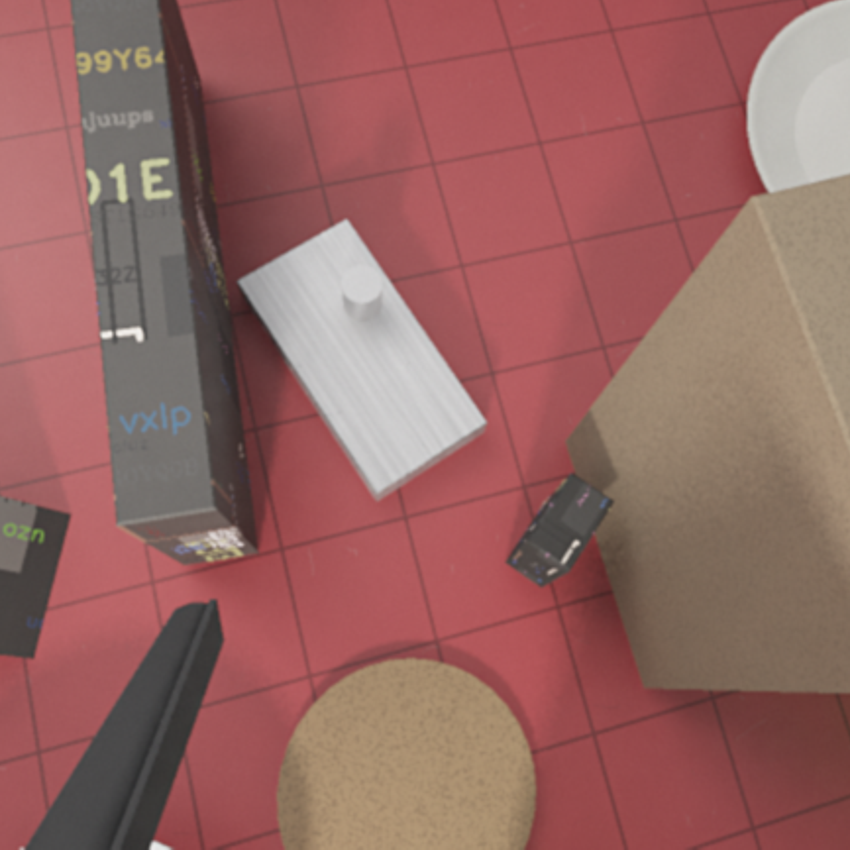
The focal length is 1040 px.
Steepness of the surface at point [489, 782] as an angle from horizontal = 0°
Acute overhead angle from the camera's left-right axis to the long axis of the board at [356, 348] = 57°
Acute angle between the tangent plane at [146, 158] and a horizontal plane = 0°
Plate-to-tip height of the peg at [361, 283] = 0.8 in
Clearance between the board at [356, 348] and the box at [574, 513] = 1.4 in
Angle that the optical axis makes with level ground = 76°
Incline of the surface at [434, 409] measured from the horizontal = 0°
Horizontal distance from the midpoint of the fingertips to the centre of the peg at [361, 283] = 5.4 in
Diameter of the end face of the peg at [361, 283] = 0.6 in
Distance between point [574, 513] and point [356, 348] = 4.4 in
